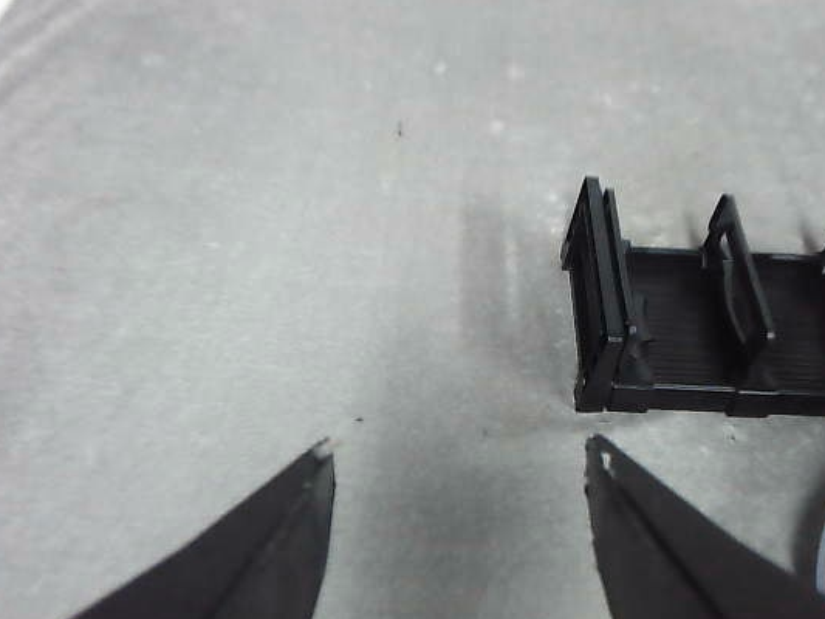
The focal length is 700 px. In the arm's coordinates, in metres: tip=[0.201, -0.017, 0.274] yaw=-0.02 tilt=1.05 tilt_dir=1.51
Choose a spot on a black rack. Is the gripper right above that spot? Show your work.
Black rack: pixel (720, 328)
Where the gripper would land: below the picture
Gap right in the picture: about 0.177 m
Gap up in the picture: about 0.211 m
Picture right, in the arm's axes = (cos(yaw), sin(yaw)) = (cos(-0.02), sin(-0.02)) = (1.000, -0.020)
Picture up, in the arm's axes = (-sin(yaw), cos(yaw)) = (0.020, 1.000)
Move = gap right * picture right + gap up * picture up = 0.177 * (1.000, -0.020) + 0.211 * (0.020, 1.000) = (0.181, 0.207) m
Goal = tip + move = (0.201, -0.017) + (0.181, 0.207) = (0.382, 0.190) m
Length of the move = sqrt(0.181^2 + 0.207^2) = 0.275 m
Lined up (within 0.02 m)? 0.275 >= 0.02, so no
